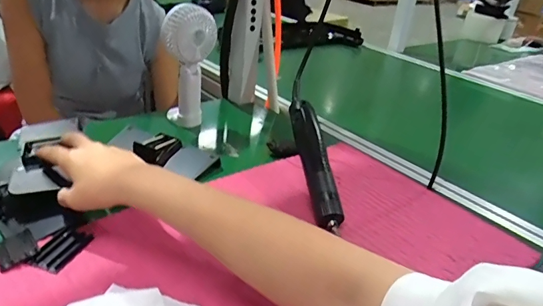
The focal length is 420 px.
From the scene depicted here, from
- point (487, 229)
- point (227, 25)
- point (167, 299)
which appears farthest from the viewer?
point (227, 25)

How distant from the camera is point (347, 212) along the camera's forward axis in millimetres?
532

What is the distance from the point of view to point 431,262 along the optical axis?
1.535ft

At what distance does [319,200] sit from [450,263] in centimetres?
15.9

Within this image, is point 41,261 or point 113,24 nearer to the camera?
point 41,261

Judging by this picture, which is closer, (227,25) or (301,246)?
(301,246)

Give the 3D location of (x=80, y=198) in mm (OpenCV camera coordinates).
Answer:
(-187, 45, 415)

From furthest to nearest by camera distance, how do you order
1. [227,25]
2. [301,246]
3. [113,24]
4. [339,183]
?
[113,24] → [227,25] → [339,183] → [301,246]

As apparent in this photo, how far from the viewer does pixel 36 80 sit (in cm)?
86.6

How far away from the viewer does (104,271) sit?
0.402 meters

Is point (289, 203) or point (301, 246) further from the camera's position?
point (289, 203)

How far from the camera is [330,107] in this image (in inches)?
79.40

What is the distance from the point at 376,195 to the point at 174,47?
1.212 ft

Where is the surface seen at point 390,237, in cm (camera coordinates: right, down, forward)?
(14.1, 9.9, 49.8)

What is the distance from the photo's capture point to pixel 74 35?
0.886 metres

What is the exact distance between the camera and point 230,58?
81.3 centimetres

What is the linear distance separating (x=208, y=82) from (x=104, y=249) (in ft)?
2.165

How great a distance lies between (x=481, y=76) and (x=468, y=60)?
1.404 feet

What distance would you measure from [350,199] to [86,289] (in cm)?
32.6

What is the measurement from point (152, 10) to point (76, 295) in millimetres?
720

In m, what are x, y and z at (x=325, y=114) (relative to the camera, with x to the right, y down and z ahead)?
(0.271, -0.194, 2.111)

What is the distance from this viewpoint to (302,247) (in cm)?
34.0

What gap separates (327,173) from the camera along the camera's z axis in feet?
1.724
